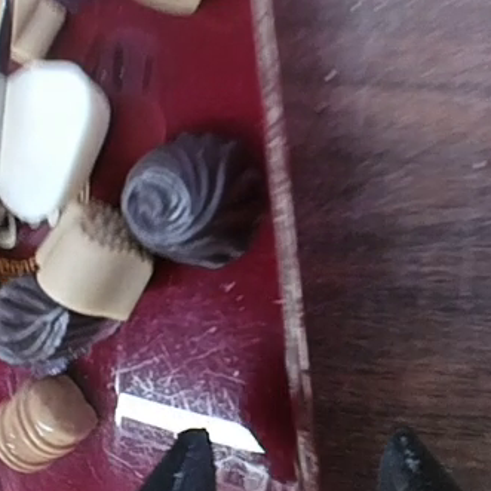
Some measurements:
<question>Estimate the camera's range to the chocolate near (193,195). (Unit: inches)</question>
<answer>3.7</answer>
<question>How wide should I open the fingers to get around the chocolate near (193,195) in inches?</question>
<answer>1.1</answer>
